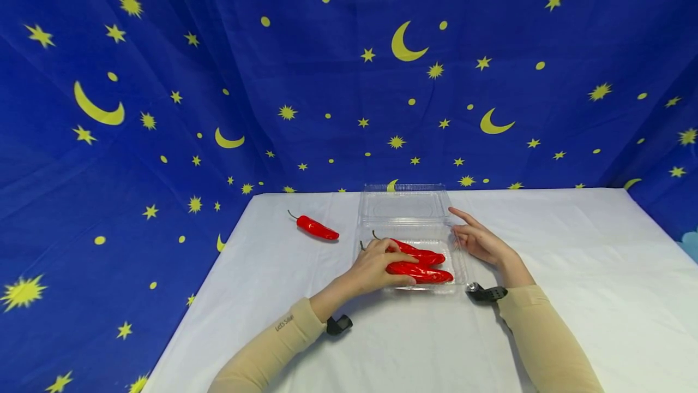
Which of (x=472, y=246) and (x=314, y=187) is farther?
(x=314, y=187)

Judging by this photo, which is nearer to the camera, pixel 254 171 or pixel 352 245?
pixel 352 245

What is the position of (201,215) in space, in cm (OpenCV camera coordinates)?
(-32.1, 4.5, 55.2)

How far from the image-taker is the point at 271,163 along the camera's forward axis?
69.3 centimetres

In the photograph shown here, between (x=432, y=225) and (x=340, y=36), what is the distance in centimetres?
48.2

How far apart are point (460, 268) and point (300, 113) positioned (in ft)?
1.657

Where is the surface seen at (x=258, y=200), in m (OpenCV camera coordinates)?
(-0.279, 0.013, 0.773)

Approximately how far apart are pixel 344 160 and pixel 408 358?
0.493 m

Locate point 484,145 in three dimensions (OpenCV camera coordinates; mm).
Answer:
(322, -136, 623)

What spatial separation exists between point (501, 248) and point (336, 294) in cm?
32.4

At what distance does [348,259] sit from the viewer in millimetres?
589

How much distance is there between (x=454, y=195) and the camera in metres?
0.700

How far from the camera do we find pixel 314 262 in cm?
58.8

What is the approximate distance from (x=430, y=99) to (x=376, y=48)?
0.541 ft

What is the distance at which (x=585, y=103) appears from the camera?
524 millimetres

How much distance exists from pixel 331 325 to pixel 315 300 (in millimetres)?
61

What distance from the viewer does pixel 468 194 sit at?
2.279 ft

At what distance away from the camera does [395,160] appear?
0.673 meters

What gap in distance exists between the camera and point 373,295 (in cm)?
51.9

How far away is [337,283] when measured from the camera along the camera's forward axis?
43.2cm

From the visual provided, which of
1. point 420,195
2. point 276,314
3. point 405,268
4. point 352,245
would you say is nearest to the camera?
point 405,268

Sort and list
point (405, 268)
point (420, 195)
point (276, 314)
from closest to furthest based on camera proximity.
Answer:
point (405, 268), point (276, 314), point (420, 195)
